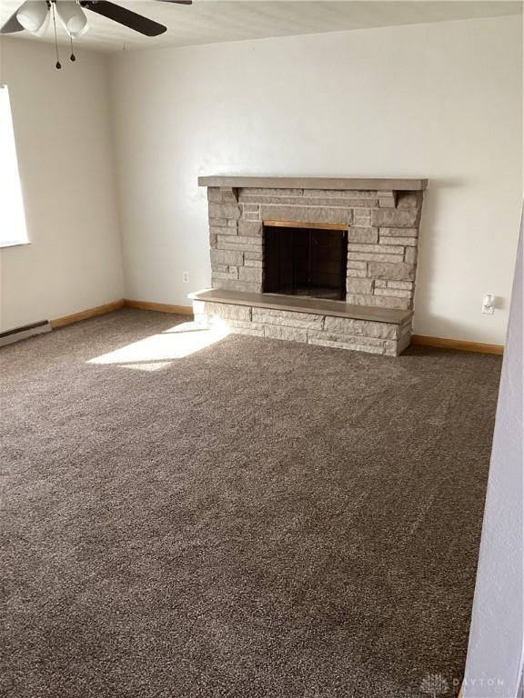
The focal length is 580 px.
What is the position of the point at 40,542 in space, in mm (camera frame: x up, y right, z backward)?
(-760, -871, -2285)

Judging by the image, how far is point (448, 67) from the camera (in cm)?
400

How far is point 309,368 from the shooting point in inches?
162

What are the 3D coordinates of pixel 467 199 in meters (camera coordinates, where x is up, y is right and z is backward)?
(1.08, 1.48, -4.18)

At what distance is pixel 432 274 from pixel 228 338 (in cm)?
169

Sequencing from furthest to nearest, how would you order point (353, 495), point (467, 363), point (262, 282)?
point (262, 282), point (467, 363), point (353, 495)

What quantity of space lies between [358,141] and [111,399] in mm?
2654

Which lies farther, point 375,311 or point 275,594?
point 375,311

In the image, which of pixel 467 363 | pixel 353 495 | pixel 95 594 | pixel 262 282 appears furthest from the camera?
pixel 262 282

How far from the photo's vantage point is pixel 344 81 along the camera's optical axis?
4.34 meters

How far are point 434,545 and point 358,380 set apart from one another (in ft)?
5.67

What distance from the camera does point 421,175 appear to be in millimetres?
4281

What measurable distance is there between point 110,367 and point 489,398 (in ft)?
8.44

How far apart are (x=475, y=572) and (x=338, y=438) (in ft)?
3.62

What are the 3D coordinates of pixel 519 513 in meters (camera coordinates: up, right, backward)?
(-0.30, 0.46, -1.04)

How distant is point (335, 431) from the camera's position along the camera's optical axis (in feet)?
10.4

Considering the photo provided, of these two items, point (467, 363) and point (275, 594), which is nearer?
point (275, 594)

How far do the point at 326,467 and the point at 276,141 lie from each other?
297 cm

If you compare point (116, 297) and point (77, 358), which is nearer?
point (77, 358)

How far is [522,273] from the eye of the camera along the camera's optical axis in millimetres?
1020

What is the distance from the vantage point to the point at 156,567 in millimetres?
2141

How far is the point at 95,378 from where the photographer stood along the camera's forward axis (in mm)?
3979

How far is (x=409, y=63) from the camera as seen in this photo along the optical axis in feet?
13.5
